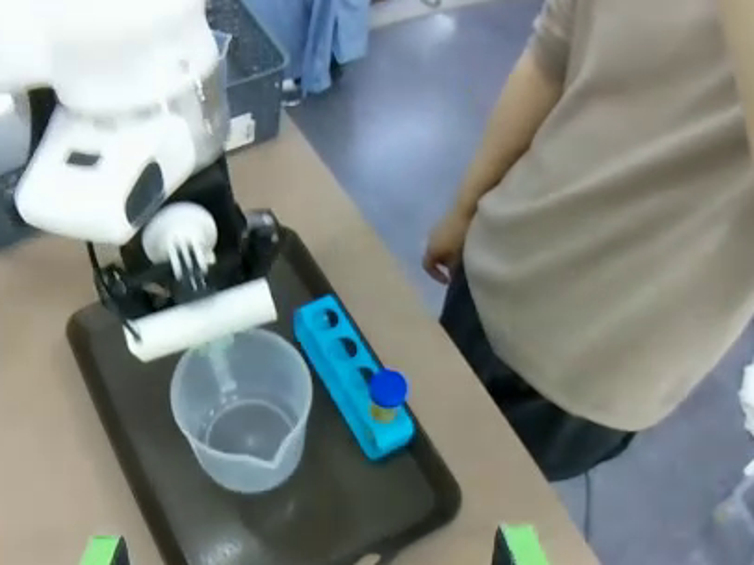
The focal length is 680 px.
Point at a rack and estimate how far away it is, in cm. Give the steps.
Pixel: (350, 370)
Edges: (310, 304), (395, 448)
Span in pixels = √((395 − 310)² + (448 − 304)²) = 167 px
True span ≈ 17.2 cm
Depth = focal length × true span ÷ span in pixels = 680 × 17.2 ÷ 167 = 70.0 cm
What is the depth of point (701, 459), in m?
1.607
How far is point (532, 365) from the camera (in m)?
0.744
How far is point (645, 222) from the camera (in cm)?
52.3
